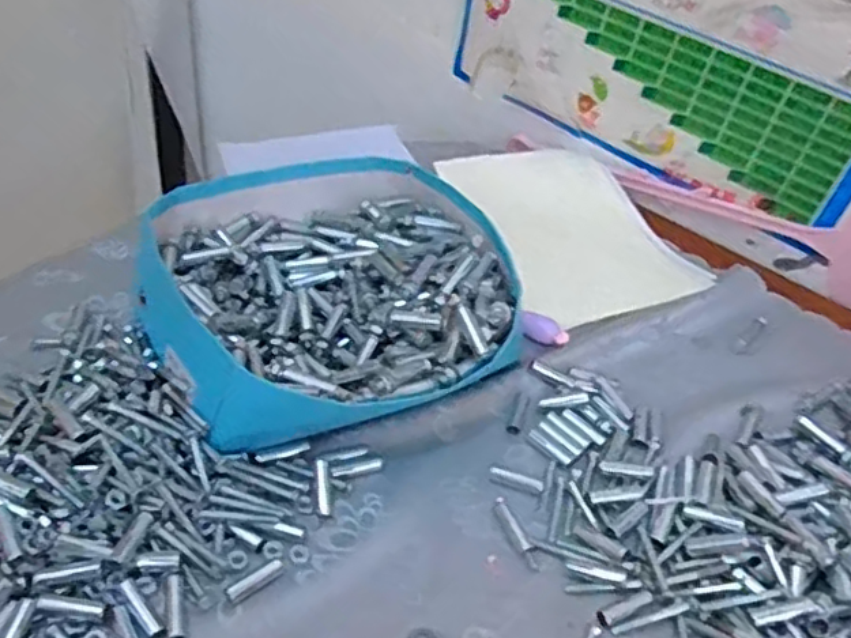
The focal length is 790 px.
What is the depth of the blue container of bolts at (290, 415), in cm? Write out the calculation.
Endpoints: (149, 339), (510, 249)
Actual span ≈ 30.5 cm
Apparent span = √((510 - 149)² + (339 - 249)²) = 372 px
Distance from the camera = focal length × actual span / apparent span = 790 × 30.5 / 372 = 64.8 cm
